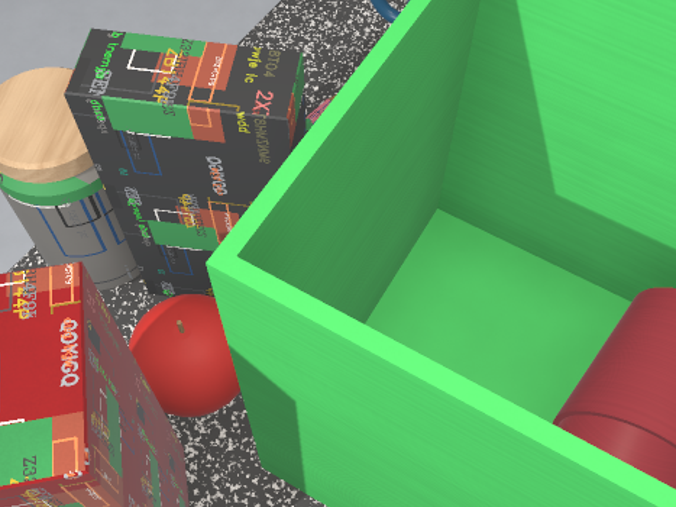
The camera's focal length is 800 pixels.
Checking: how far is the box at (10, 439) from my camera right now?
Depth: 22.9 cm.
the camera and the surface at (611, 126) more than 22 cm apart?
Yes
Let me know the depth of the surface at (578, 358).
45.6 cm from the camera.
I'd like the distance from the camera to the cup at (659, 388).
Estimated at 36.8 cm.
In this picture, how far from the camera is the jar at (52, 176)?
Close to 38.4 cm.
